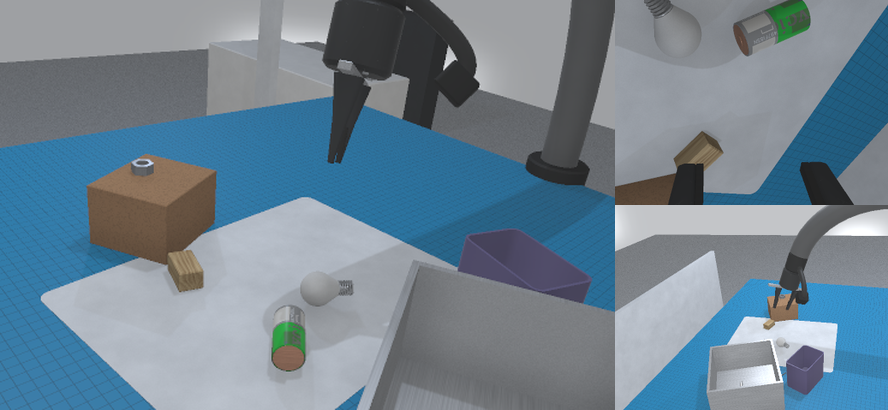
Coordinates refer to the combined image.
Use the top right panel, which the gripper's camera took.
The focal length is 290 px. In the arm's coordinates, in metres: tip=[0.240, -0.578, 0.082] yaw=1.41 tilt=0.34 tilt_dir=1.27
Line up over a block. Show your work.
Block: at (699, 151)
Where the gripper would land: (675, 45)
Gap right in the picture ≈ 0.015 m
Gap up in the picture ≈ -0.108 m
Picture right, in the arm's axes = (cos(yaw), sin(yaw)) = (cos(1.41), sin(1.41)) = (0.160, 0.987)
Picture up, in the arm's axes = (-sin(yaw), cos(yaw)) = (-0.987, 0.160)
Move = gap right × picture right + gap up × picture up = 0.015 × (0.160, 0.987) + (-0.108) × (-0.987, 0.160) = (0.109, -0.002) m
Target = tip + move = (0.240, -0.578) + (0.109, -0.002) = (0.349, -0.580) m
Distance to move = √(0.109² + (-0.002)²) = 0.109 m
Lined up before moving (within 0.02 m)? 0.109 ≥ 0.02, so no
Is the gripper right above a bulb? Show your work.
Bulb: at (672, 25)
Where the gripper would land: (675, 45)
Gap right in the picture ≈ 0.000 m
Gap up in the picture ≈ 0.011 m
Picture right, in the arm's axes = (cos(yaw), sin(yaw)) = (cos(1.41), sin(1.41)) = (0.160, 0.987)
Picture up, in the arm's axes = (-sin(yaw), cos(yaw)) = (-0.987, 0.160)
Move = gap right × picture right + gap up × picture up = 0.000 × (0.160, 0.987) + 0.011 × (-0.987, 0.160) = (-0.011, 0.002) m
Target = tip + move = (0.240, -0.578) + (-0.011, 0.002) = (0.229, -0.576) m
Distance to move = √((-0.011)² + 0.002²) = 0.011 m
Lined up (within 0.02 m)? 0.011 < 0.02, so yes
